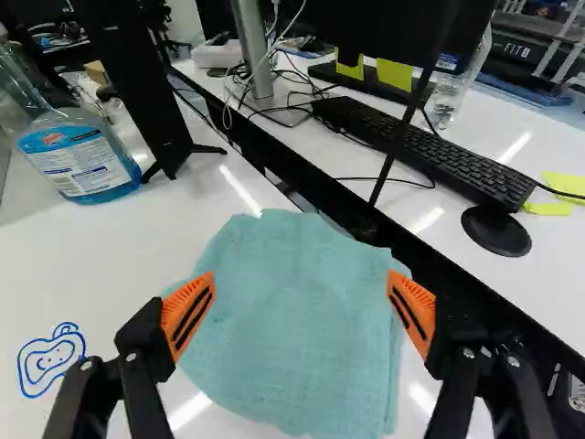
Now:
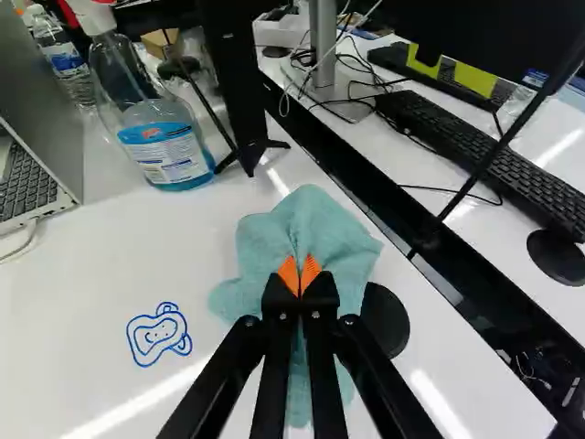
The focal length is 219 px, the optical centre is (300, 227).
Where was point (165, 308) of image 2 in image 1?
[64, 329]
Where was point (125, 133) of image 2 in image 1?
[25, 142]
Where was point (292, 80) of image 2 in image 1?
[233, 94]
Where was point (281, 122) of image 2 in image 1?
[225, 134]
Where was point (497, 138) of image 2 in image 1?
[427, 129]
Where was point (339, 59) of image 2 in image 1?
[280, 75]
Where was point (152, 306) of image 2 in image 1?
[49, 329]
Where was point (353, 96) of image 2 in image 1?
[291, 104]
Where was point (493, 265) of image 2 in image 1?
[428, 244]
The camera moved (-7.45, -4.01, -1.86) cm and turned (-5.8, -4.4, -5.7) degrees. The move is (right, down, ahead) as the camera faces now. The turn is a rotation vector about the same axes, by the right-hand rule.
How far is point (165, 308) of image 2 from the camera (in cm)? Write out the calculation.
In image 1: (64, 329)
Lens distortion: too large to triangulate
Depth by eye ≈ 27.0 cm
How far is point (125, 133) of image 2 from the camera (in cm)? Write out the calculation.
In image 1: (25, 142)
Lens distortion: too large to triangulate
Depth by eye ≈ 28.4 cm
